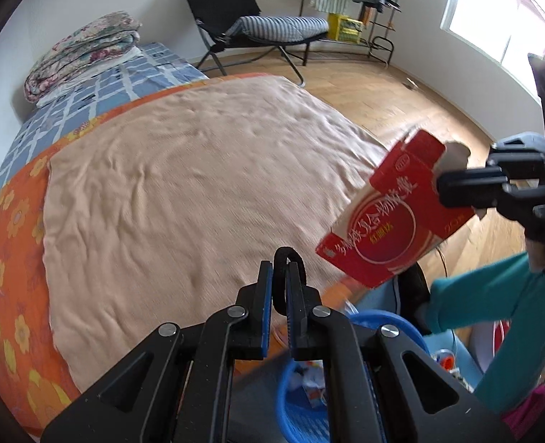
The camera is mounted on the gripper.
The camera is separated from the surface at 244,73 by 1320mm.
Along the camera's viewing axis, the surface at 253,51 is 1597mm out.
The 3D distance between the surface at 350,373 and the surface at 93,227 comes to 336mm.
From the viewpoint of this photo, the surface at 199,182 is 301mm away.
Between the surface at 350,373 and the surface at 274,174, the one that lies farther from the camera is the surface at 274,174.
From the viewpoint of this photo, the surface at 93,227 is 239mm away.
Relative to the camera, the surface at 363,52 sits at a depth of 2080mm.
